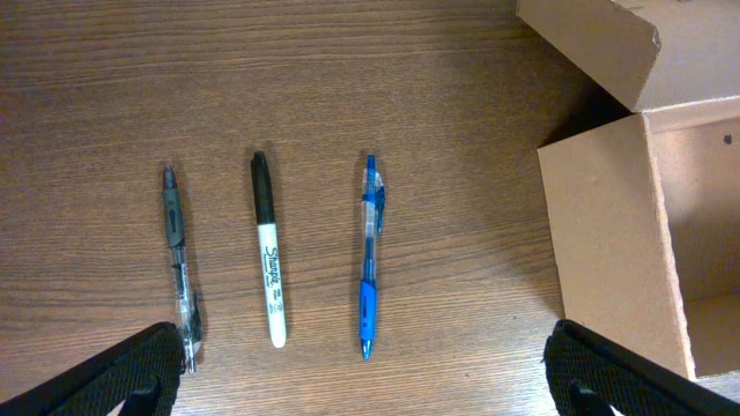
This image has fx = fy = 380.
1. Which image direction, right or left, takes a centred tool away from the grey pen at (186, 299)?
Right.
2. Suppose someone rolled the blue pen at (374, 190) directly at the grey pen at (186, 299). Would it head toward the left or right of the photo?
Left.
